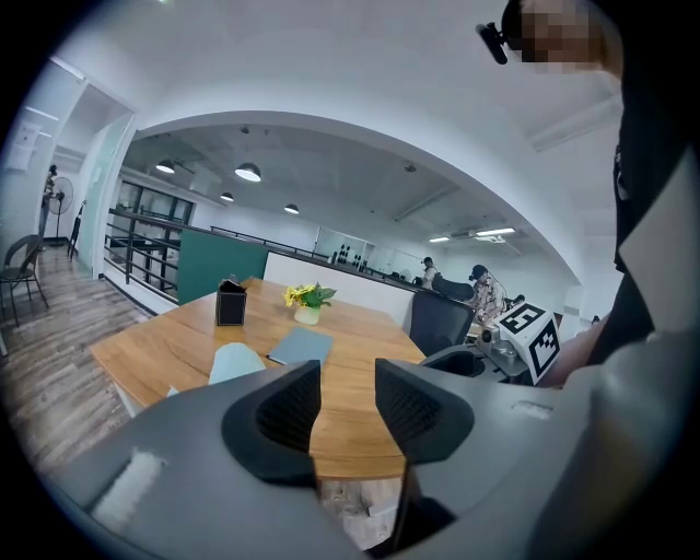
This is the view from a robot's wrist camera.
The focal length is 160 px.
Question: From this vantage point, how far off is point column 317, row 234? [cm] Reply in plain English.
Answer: Point column 317, row 234 has a depth from the camera of 548.1 centimetres.

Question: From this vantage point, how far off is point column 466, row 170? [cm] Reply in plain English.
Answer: Point column 466, row 170 has a depth from the camera of 114.9 centimetres.

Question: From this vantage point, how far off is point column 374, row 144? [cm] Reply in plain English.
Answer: Point column 374, row 144 has a depth from the camera of 121.7 centimetres.

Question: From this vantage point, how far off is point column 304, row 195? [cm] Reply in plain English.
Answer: Point column 304, row 195 has a depth from the camera of 506.8 centimetres.

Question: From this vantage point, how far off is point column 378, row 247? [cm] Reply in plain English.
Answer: Point column 378, row 247 has a depth from the camera of 547.7 centimetres.

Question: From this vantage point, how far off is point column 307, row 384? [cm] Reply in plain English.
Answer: Point column 307, row 384 has a depth from the camera of 9.2 centimetres.

